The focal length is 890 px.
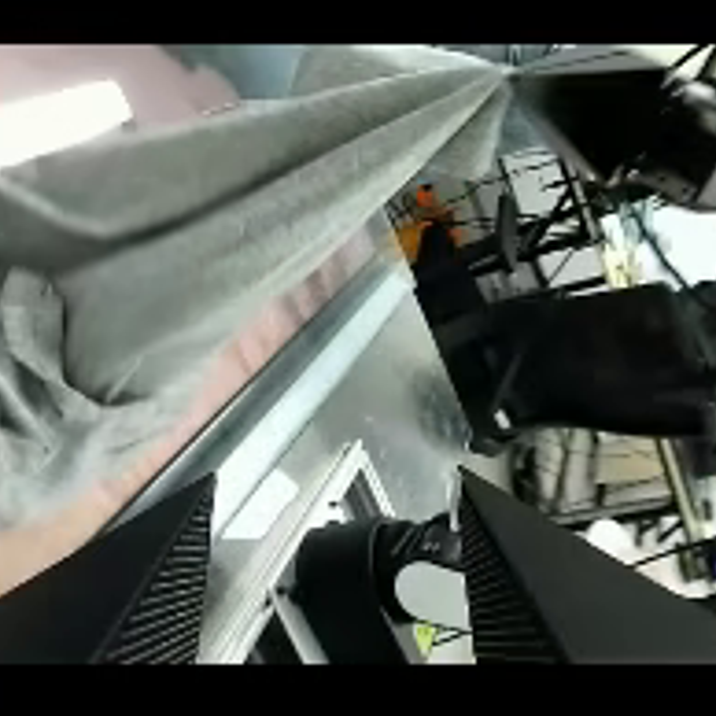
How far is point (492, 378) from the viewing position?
2057 mm

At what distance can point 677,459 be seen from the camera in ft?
9.065

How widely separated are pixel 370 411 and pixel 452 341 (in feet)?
3.484

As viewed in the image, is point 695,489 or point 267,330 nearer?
point 267,330

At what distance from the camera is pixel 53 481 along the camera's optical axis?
0.559 m

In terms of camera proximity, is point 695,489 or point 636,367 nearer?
point 636,367

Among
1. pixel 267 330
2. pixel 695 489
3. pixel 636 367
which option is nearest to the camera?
pixel 267 330

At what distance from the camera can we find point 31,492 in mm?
541

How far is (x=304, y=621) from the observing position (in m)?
0.716

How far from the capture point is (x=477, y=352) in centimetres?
205.7

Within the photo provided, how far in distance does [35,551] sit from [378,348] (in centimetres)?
57.4

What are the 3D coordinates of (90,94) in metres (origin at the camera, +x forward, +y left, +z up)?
(0.698, 0.212, 0.209)

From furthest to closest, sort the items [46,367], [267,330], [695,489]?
[695,489], [267,330], [46,367]

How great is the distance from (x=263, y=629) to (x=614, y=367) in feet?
4.606

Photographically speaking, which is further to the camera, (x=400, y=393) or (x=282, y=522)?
(x=400, y=393)

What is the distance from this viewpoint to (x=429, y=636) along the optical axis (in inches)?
29.69

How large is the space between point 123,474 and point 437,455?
57.5 cm

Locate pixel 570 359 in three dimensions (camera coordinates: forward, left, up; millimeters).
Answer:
(1964, -466, -4)

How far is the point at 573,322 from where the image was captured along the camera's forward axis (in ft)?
6.308

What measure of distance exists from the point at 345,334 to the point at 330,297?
0.046 metres

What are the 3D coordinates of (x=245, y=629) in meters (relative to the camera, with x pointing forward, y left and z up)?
(0.654, 0.084, -0.202)

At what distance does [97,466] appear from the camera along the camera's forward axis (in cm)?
59.9

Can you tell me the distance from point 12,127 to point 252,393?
0.997 ft
